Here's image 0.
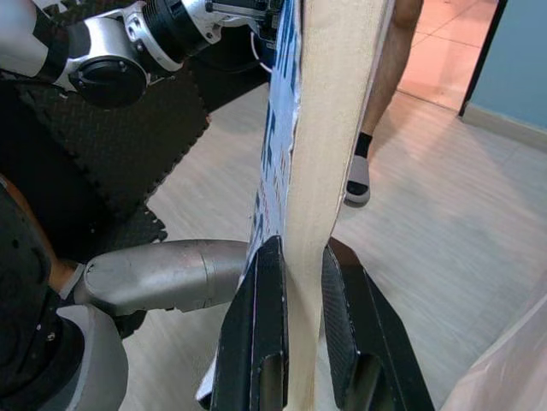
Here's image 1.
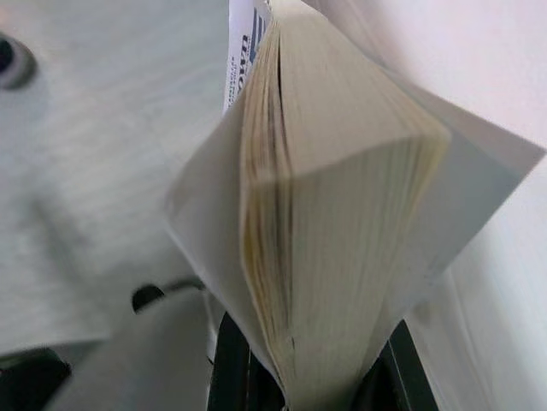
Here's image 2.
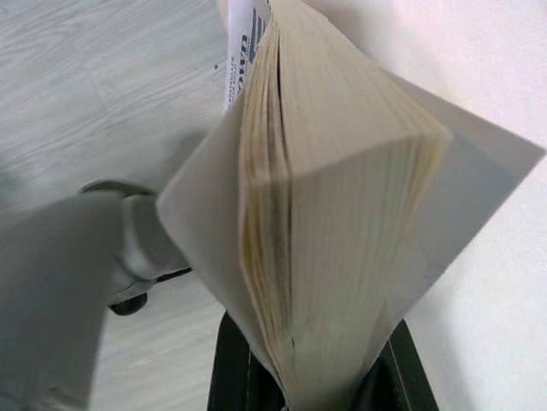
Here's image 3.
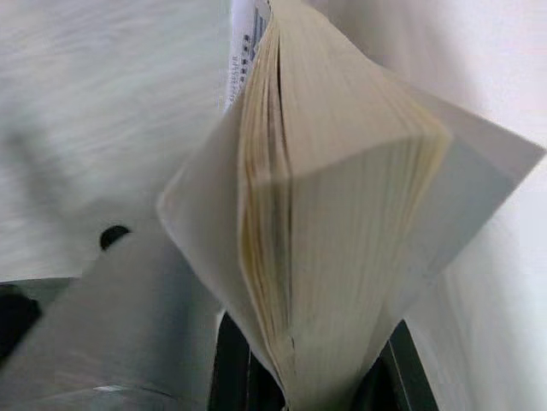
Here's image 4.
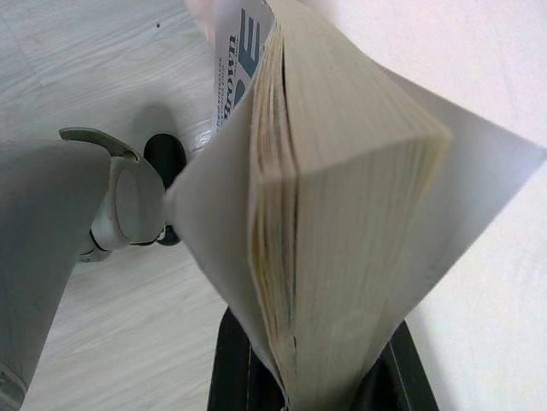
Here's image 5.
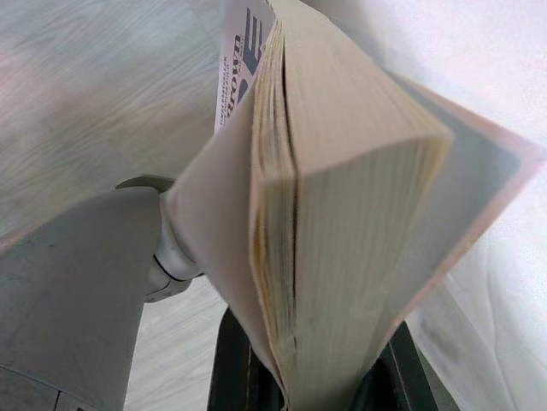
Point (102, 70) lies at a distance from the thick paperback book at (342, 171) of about 639 mm.
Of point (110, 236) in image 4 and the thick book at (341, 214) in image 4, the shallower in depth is the thick book at (341, 214) in image 4.
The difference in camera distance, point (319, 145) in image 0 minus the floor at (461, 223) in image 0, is -922 mm.
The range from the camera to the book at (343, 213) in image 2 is 59 mm.
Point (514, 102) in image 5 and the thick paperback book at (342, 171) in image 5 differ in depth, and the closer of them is the thick paperback book at (342, 171) in image 5.
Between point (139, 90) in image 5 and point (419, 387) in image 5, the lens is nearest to point (419, 387) in image 5.
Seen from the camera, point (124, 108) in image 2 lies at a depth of 631 mm.
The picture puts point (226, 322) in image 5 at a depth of 70 mm.
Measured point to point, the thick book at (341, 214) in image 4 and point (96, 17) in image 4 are 668 mm apart.
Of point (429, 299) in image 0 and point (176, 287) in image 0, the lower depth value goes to point (176, 287) in image 0.
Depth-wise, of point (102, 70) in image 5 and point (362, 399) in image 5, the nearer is point (362, 399) in image 5.
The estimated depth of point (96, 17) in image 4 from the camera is 571 mm.
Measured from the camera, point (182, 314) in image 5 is 698 mm away.
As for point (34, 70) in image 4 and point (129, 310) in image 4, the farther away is point (129, 310) in image 4.
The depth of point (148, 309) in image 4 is 687 mm.
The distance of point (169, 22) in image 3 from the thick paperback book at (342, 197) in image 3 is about 639 mm.
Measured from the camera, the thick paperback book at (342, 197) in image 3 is 59 mm away.
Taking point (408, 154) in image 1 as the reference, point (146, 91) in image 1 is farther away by 613 mm.
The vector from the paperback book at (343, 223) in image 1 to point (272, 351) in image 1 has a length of 25 mm.
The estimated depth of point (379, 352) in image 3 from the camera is 65 mm.
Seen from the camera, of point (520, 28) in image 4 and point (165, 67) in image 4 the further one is point (165, 67) in image 4.
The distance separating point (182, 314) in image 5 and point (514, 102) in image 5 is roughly 676 mm.
